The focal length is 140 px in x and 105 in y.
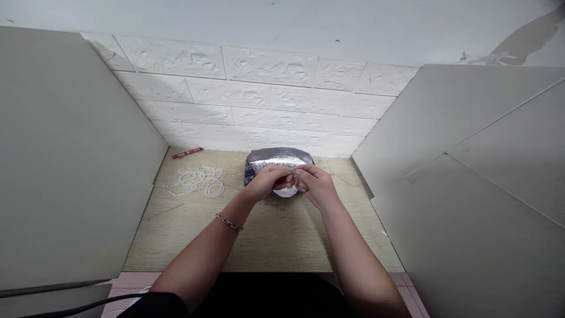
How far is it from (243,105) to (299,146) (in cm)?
24.1

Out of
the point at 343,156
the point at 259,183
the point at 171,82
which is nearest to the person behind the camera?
the point at 259,183

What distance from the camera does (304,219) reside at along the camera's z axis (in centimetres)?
32.4

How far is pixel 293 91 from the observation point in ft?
1.123

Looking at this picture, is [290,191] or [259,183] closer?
[259,183]

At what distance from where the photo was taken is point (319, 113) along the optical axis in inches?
15.31

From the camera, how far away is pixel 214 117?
0.400 metres

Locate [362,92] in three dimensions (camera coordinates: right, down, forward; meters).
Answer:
(0.197, -0.216, 0.339)

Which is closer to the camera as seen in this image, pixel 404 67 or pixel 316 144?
pixel 404 67

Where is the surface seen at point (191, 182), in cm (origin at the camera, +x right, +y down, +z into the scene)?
(-24.1, 8.1, 38.2)

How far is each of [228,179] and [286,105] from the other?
31.4 cm

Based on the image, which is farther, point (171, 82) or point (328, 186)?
point (171, 82)

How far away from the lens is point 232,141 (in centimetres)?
48.2

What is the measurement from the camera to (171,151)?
1.567ft

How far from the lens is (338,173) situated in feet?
1.528

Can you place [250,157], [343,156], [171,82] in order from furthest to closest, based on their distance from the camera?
[343,156] > [250,157] > [171,82]

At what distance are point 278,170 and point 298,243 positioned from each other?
0.208 m

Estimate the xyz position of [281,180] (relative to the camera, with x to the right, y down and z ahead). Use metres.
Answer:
(0.001, 0.052, 0.270)

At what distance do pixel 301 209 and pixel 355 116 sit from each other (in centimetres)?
36.4

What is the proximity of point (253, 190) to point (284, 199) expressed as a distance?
0.160 metres

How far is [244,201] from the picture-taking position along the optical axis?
0.748 feet

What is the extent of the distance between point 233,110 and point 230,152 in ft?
0.651

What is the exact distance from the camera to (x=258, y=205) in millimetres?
343
